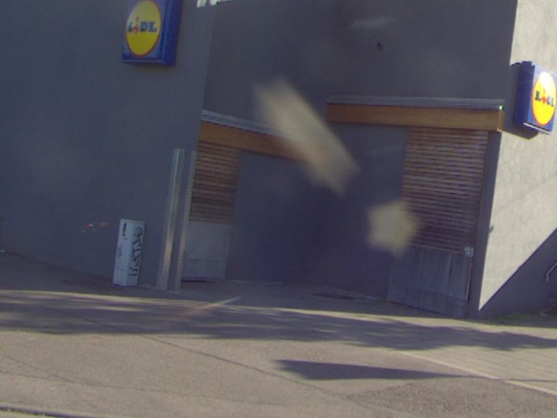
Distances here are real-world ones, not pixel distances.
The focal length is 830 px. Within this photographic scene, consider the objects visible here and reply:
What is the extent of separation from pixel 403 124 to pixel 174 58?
3922 millimetres

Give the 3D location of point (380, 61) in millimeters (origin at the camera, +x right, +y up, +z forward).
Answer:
(1837, 2572, 15102)

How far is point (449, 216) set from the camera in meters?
13.4

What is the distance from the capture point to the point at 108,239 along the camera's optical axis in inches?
547

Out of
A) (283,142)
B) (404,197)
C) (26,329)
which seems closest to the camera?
(26,329)

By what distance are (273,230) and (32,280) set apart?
421 centimetres

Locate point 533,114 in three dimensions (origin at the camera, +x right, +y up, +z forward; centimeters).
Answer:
(408, 149, 1293)

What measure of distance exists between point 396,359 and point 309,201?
6894 mm

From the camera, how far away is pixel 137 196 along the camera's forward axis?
13443mm

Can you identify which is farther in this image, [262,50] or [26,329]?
[262,50]

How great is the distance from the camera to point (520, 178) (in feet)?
43.9

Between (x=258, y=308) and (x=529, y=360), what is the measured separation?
4.01m

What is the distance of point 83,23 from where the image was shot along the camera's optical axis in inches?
587

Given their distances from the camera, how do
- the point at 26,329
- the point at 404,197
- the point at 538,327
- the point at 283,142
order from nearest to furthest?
1. the point at 26,329
2. the point at 538,327
3. the point at 404,197
4. the point at 283,142

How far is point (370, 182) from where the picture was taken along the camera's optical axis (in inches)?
594

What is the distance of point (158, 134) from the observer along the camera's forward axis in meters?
13.3

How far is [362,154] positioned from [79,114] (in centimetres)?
470

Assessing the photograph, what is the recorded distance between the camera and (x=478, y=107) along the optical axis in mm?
13105

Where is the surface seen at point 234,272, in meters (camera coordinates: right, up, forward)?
(-0.70, -1.06, 14.97)

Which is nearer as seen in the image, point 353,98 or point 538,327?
point 538,327

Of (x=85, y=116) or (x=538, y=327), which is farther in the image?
(x=85, y=116)

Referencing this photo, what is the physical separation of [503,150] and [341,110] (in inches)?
146

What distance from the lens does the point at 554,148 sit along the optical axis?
1413 cm
